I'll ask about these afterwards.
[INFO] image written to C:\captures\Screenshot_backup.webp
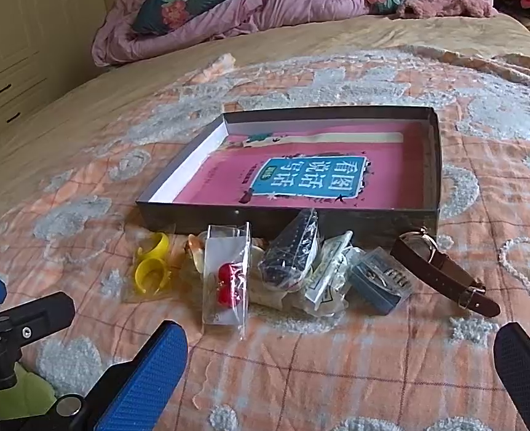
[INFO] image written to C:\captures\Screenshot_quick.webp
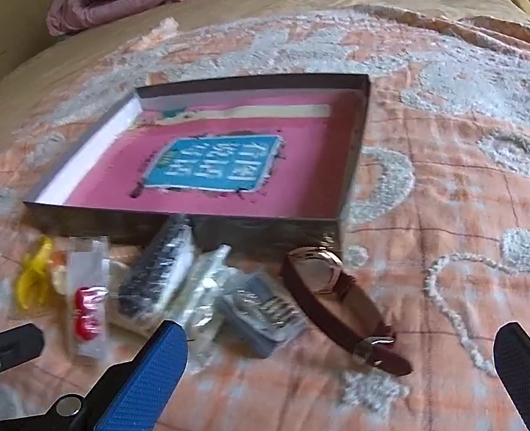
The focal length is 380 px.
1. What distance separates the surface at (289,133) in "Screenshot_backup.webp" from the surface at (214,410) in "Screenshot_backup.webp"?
They're about 38.3 cm apart.
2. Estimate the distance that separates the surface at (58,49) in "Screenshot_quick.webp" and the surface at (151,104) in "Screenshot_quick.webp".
They're about 119.4 cm apart.
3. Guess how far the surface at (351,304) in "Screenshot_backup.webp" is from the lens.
The surface at (351,304) in "Screenshot_backup.webp" sits about 27.6 cm away.
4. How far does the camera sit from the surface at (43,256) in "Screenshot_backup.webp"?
42.8 cm.
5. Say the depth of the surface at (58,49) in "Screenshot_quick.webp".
It's roughly 126.9 cm from the lens.
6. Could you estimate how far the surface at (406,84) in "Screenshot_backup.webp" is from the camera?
I'd say 63.1 cm.
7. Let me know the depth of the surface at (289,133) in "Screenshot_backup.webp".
Maybe 52.0 cm.
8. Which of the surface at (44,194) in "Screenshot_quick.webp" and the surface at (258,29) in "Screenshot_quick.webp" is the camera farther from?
The surface at (258,29) in "Screenshot_quick.webp" is farther.
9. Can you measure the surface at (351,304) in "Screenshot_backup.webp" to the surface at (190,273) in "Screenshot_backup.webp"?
I'd say 15.1 cm.
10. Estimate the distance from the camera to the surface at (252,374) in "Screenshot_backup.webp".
I'd estimate 24.9 cm.
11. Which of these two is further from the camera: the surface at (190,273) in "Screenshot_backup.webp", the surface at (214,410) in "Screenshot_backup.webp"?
The surface at (190,273) in "Screenshot_backup.webp" sits farther back.
